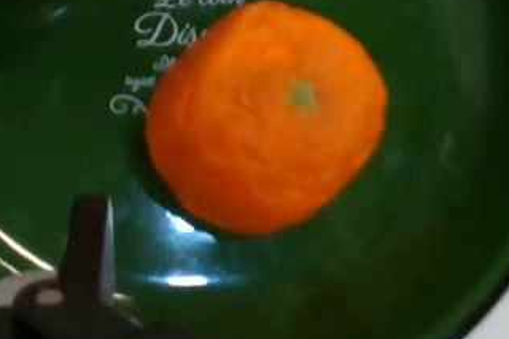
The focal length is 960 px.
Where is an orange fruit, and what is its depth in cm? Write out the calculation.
Position in the image: (264, 118)
Opposite edges: (177, 198), (354, 38)
Size in the image = √((354 − 177)² + (198 − 38)²) = 239 px
Real size ≈ 6.7 cm
Depth = focal length × real size / size in the image = 960 × 6.7 / 239 = 26.9 cm
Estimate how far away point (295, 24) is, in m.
0.263
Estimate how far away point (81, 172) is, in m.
0.285
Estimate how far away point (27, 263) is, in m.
0.275
